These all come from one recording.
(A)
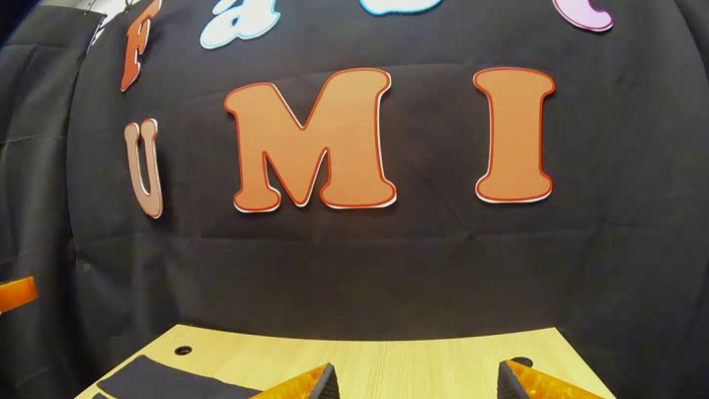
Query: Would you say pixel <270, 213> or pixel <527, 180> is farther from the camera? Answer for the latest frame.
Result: pixel <270, 213>
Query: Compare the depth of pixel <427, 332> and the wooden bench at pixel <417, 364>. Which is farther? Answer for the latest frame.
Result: pixel <427, 332>
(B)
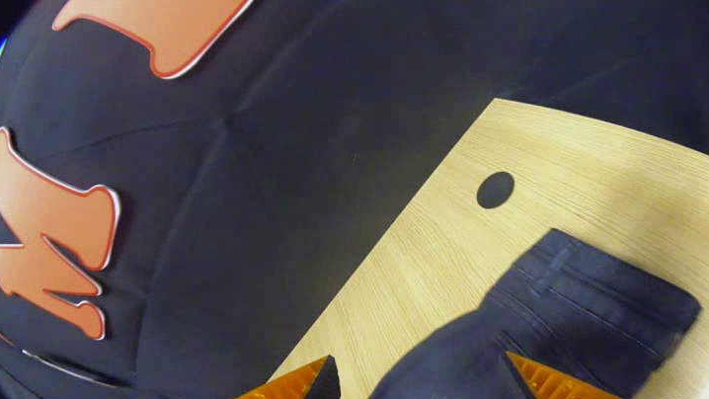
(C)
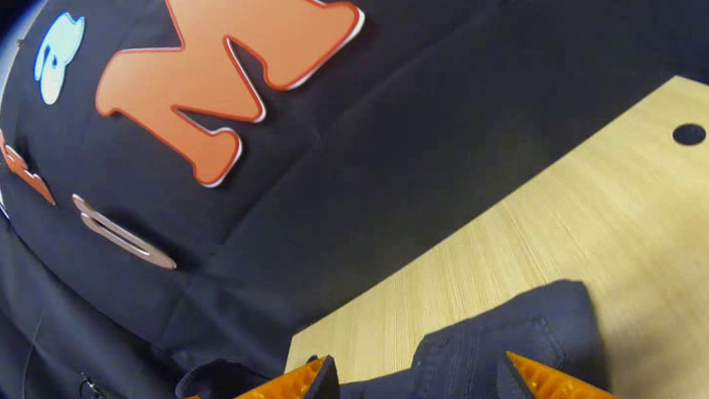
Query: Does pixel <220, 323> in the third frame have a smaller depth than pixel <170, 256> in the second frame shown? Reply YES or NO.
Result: NO
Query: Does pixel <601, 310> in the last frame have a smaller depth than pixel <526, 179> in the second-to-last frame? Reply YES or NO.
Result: YES
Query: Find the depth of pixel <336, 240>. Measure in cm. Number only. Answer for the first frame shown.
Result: 62.3
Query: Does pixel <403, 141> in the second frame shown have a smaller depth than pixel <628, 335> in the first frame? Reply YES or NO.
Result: YES
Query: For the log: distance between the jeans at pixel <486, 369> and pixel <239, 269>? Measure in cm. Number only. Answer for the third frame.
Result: 50.8
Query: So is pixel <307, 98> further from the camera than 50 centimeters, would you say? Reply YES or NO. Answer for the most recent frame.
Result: NO
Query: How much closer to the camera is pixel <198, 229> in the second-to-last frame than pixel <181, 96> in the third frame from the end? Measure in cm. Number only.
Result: 24.6
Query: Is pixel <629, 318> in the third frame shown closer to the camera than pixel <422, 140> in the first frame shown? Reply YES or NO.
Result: YES
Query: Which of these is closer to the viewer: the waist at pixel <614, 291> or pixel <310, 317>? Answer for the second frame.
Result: waist at pixel <614, 291>
